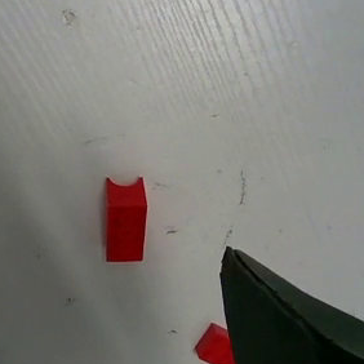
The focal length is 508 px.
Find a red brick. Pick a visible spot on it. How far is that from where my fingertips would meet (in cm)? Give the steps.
Where the fingertips would meet: pixel (94, 258), depth ≈ 14.9 cm
Red brick: pixel (123, 218), depth ≈ 20.7 cm
Ahead = object depth − fingertip depth = 20.7 − 14.9 = 5.8 cm
Right of the fingertips ≈ 0.9 cm
Down from the fingertips ≈ -1.0 cm
Straight-line distance = √(ahead² + right² + down²) = √(5.8² + 0.9² + (-1.0)²) = 6.0 cm
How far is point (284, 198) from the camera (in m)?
0.225
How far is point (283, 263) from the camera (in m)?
0.235
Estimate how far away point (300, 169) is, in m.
0.221
